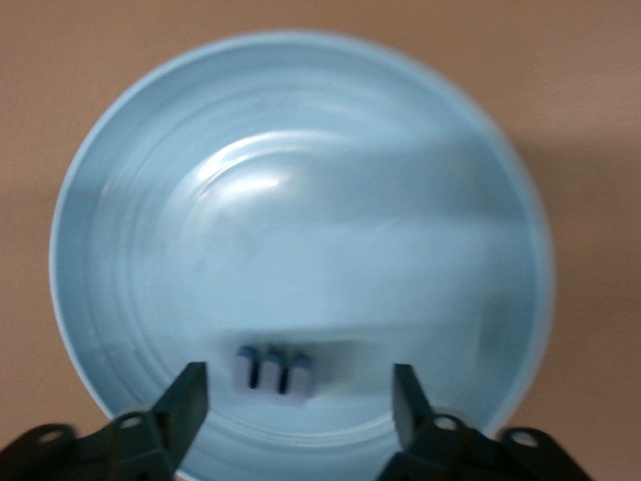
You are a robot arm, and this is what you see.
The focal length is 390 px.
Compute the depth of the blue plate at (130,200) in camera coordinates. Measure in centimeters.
17.0 centimeters
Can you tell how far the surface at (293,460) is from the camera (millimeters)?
186 millimeters
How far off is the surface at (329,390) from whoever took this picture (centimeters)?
18.5 centimeters
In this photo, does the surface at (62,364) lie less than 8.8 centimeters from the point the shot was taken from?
No
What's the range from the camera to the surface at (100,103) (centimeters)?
17.1 centimeters
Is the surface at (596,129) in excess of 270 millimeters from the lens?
No
